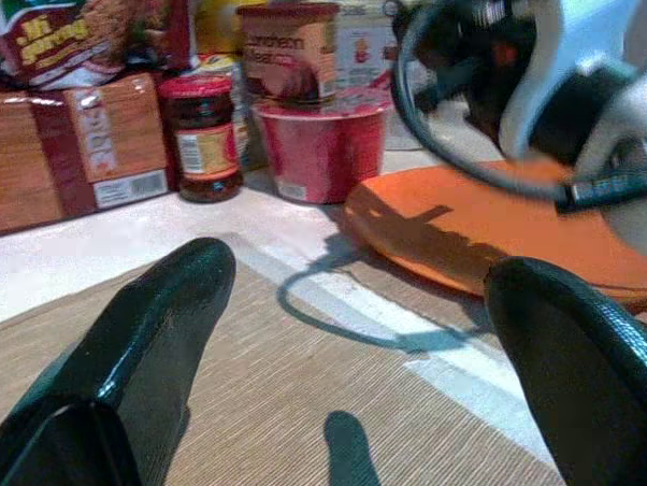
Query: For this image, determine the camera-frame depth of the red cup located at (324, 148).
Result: About 36.3 cm.
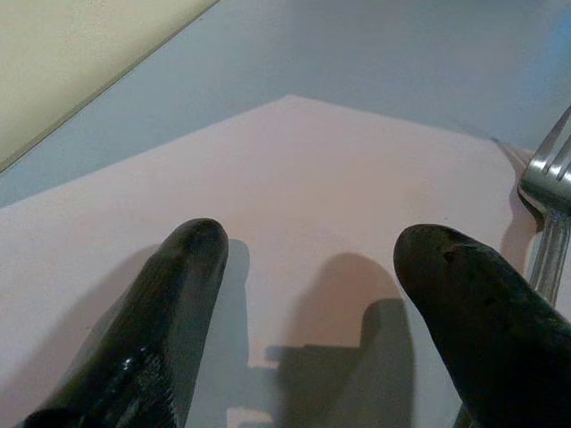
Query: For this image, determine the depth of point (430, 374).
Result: About 8.8 cm.
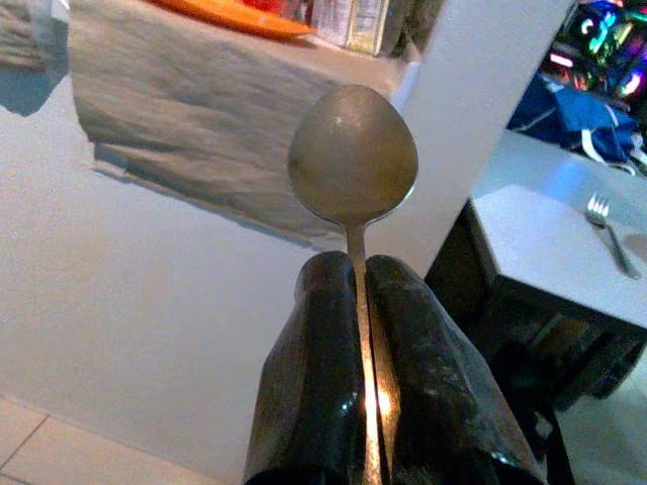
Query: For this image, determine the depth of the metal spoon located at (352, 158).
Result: About 12.8 cm.
